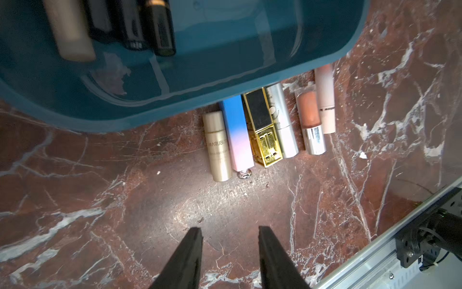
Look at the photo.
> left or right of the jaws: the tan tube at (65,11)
left
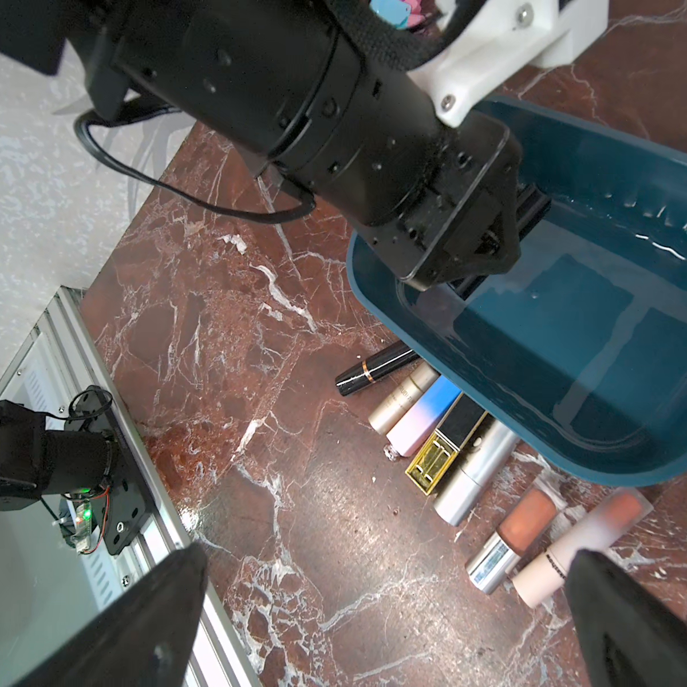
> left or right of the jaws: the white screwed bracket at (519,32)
right
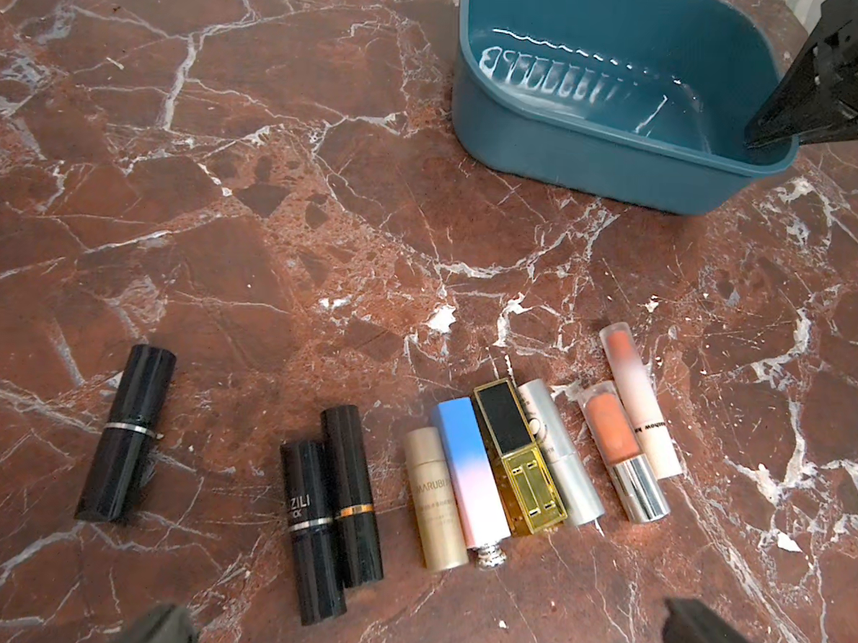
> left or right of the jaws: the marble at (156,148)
left
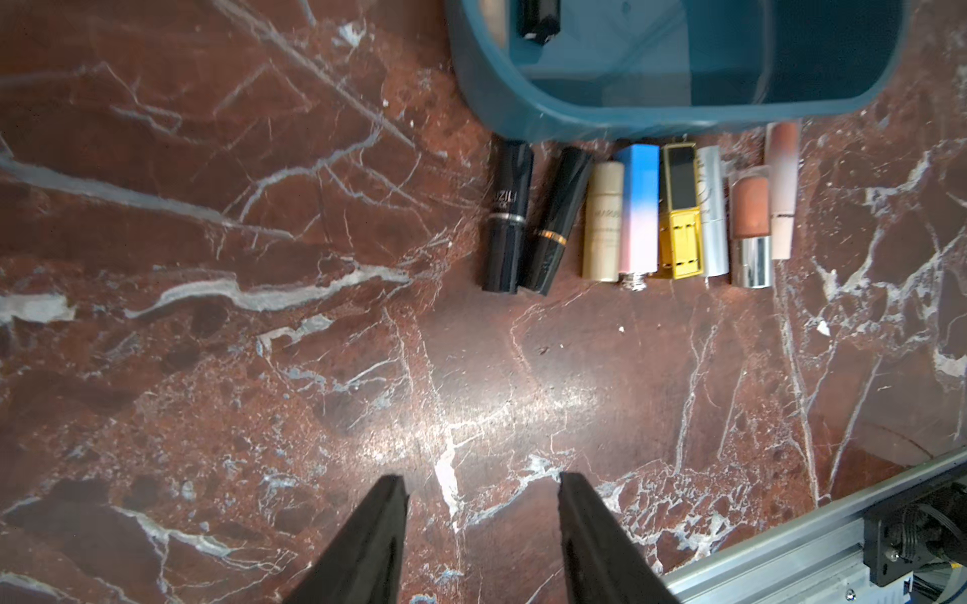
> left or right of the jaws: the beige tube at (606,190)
right
